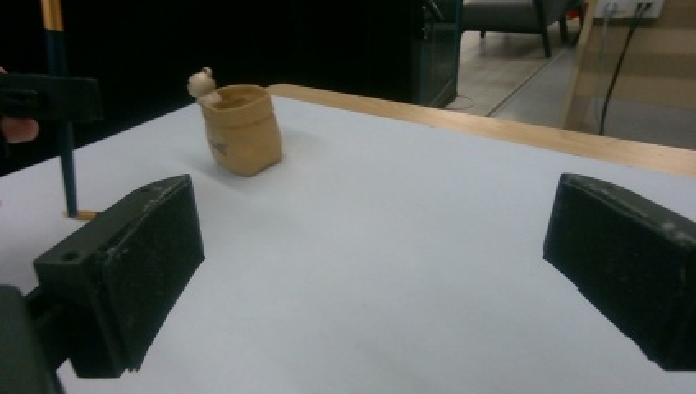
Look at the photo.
Q: How much jaw opening does the tan cup require?
(A) 7.4 cm
(B) 15.6 cm
A: A
